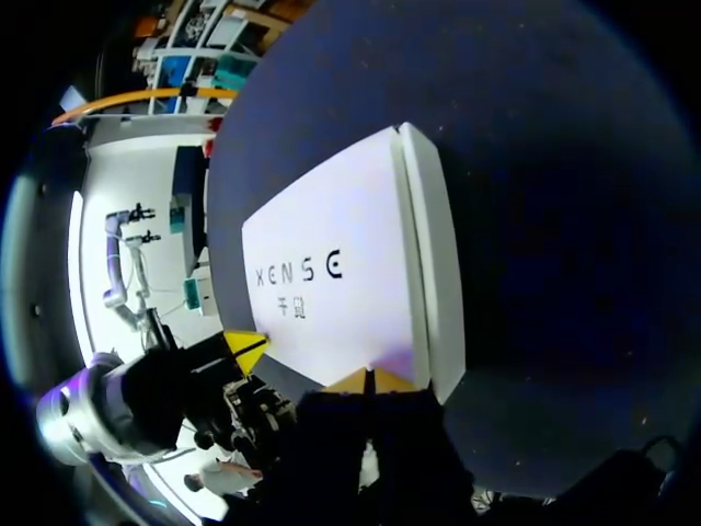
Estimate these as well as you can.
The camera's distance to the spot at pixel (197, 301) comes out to 212.9 cm.
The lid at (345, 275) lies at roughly 11.3 cm from the camera.
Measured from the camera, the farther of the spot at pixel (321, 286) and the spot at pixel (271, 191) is the spot at pixel (271, 191).
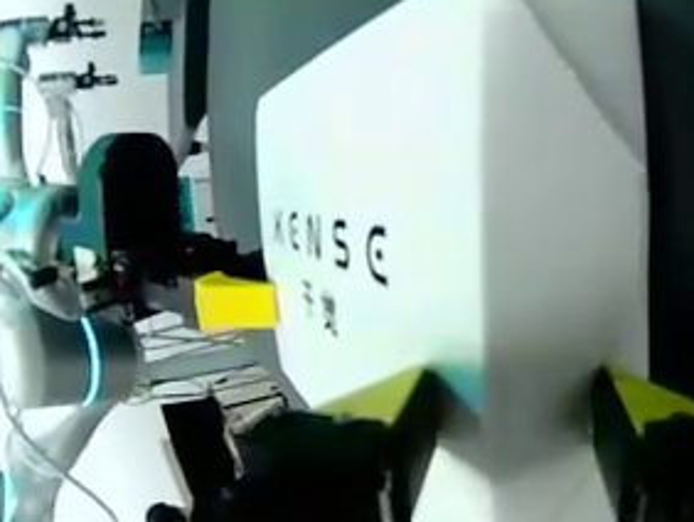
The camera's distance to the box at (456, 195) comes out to 9.4 cm.
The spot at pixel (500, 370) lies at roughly 9.4 cm from the camera.
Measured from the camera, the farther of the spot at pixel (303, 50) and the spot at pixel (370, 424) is the spot at pixel (303, 50).
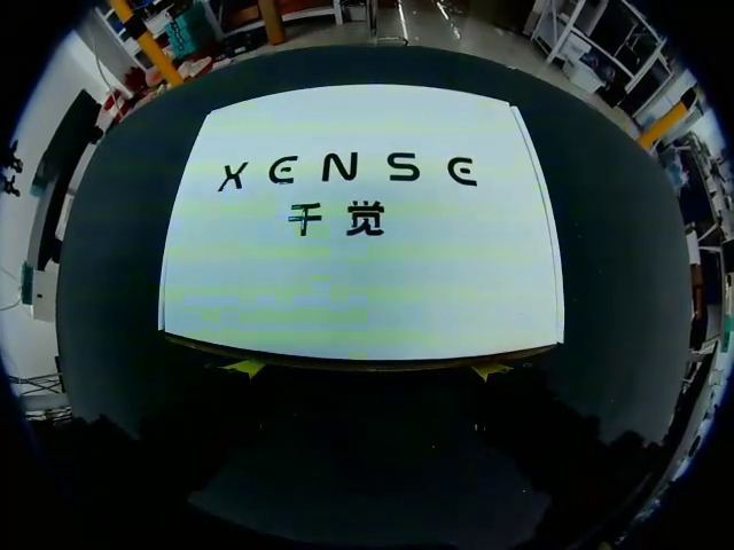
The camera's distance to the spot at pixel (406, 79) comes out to 15.5 cm.
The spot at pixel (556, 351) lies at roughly 11.7 cm from the camera.
